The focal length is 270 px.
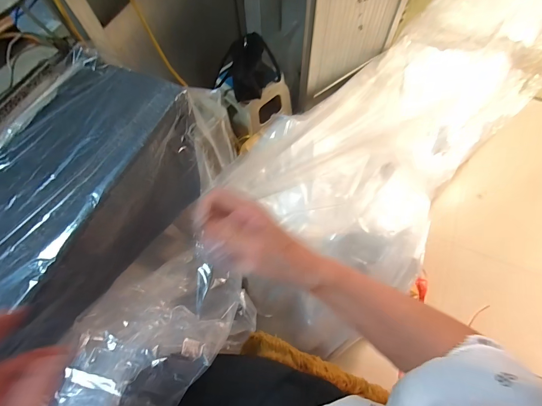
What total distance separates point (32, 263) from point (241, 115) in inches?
35.70

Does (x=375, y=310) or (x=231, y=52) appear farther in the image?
(x=231, y=52)

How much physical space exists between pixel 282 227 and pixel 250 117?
0.911m

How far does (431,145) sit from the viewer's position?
1147 mm

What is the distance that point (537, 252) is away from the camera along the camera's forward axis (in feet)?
3.329

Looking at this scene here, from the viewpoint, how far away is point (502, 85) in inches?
49.89

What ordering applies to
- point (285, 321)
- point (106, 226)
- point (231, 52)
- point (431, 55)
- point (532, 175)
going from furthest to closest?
point (431, 55), point (532, 175), point (231, 52), point (285, 321), point (106, 226)

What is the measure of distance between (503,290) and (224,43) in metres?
1.443

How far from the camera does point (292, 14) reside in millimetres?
1312

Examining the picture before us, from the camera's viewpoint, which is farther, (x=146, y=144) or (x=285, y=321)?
(x=285, y=321)

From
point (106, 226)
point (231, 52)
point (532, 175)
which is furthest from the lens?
point (532, 175)

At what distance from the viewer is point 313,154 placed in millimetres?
775

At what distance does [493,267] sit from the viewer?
102.3cm

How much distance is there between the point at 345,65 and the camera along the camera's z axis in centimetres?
124.3

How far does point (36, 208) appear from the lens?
37.3cm

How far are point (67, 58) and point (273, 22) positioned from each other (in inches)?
42.03

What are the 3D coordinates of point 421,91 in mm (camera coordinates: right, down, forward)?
(719, -533, 1306)

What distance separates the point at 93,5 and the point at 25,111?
366 mm

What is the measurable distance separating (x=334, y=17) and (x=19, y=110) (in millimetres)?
951

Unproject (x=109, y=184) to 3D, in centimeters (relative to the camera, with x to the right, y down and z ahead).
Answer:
(-23.0, -2.7, 39.0)

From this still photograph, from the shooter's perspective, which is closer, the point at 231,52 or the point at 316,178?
the point at 316,178

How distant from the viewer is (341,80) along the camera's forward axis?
1.230 metres

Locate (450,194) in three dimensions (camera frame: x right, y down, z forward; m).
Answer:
(0.733, -0.034, 1.121)
